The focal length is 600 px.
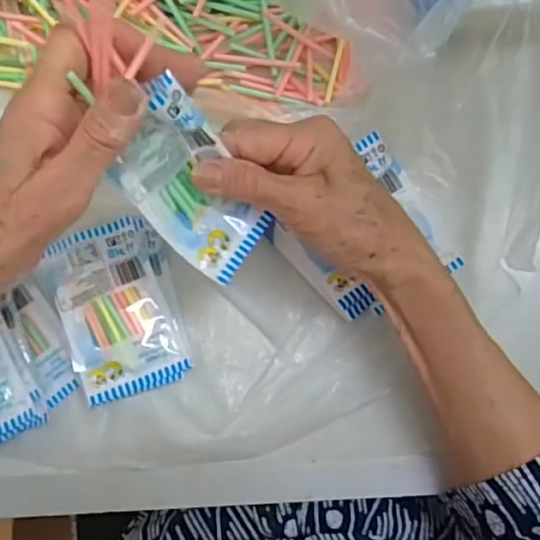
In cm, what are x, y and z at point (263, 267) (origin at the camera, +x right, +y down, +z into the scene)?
(-0.4, -0.2, 39.2)

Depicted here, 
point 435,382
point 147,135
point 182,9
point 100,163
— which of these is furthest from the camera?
point 182,9

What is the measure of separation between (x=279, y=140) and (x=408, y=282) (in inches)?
3.89

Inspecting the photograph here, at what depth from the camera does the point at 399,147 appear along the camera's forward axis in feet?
1.28

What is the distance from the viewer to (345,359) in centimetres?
38.4

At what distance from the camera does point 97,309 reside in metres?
0.38

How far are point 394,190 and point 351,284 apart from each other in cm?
7.1

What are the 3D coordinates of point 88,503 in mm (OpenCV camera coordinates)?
(-117, 150, 384)

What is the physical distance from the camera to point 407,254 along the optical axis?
0.30 metres

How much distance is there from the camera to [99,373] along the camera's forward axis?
37.3 cm

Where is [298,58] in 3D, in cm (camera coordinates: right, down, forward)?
(1.9, -14.1, 40.5)

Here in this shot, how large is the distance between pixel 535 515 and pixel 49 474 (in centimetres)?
28.8

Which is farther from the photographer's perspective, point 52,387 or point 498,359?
point 52,387

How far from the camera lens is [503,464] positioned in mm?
310

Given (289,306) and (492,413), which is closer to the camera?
(492,413)

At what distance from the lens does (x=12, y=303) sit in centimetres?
39.1

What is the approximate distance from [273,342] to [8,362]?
163 mm

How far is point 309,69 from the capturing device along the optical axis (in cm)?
40.1

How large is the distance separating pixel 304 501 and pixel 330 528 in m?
0.02

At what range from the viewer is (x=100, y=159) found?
258mm

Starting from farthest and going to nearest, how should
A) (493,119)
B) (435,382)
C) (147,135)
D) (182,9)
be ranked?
(182,9) > (493,119) > (435,382) > (147,135)

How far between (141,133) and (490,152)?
217 mm

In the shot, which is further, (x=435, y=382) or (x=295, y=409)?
(x=295, y=409)
